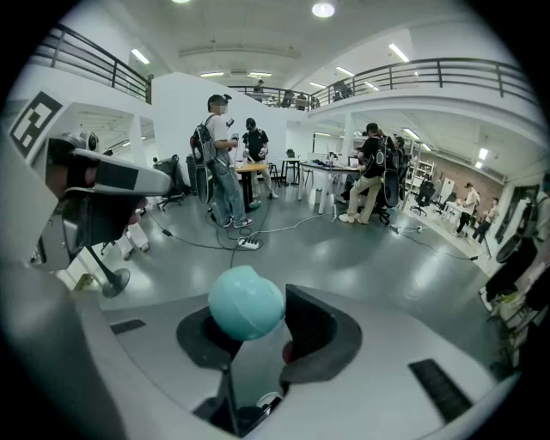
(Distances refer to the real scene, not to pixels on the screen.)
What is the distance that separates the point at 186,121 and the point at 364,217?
4.325 m

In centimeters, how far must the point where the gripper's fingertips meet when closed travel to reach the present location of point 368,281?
132.7

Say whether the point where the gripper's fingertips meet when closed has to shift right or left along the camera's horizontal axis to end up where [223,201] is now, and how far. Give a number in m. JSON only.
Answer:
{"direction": "left", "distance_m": 0.667}

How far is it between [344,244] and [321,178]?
2.607 metres

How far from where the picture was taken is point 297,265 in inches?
46.36

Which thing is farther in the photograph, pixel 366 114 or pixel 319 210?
pixel 366 114

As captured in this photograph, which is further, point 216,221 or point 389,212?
point 389,212

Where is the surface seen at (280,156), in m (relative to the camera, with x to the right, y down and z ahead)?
(0.155, -1.785, 3.431)

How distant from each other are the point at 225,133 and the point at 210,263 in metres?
1.299

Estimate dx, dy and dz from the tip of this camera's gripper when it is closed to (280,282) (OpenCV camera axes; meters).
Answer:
(0.053, 0.469, 0.924)

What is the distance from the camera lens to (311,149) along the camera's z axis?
4.878 metres

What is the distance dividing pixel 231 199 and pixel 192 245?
0.739m

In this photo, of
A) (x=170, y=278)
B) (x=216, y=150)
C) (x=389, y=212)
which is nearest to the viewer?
(x=170, y=278)

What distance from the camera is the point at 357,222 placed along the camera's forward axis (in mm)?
1848

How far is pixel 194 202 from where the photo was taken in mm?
2545

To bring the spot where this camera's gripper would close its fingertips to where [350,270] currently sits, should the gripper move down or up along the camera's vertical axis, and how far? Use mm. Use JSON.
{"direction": "down", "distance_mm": 428}

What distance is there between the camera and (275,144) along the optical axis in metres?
3.234

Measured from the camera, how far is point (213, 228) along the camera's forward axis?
1.711 meters

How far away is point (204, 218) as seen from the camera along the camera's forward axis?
1949mm

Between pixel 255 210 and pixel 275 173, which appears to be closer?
pixel 255 210

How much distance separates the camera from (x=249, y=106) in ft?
8.272

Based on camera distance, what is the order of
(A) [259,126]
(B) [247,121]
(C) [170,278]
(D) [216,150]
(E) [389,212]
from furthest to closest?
(A) [259,126], (E) [389,212], (B) [247,121], (D) [216,150], (C) [170,278]

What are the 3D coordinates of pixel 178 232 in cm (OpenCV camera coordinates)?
(-139.2, 17.5, 161.6)

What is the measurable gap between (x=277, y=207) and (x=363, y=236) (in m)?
1.421

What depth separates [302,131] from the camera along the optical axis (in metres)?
4.423

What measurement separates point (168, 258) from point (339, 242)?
1.993 metres

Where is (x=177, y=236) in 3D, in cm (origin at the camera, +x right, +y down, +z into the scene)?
(-133.9, 22.6, 153.2)
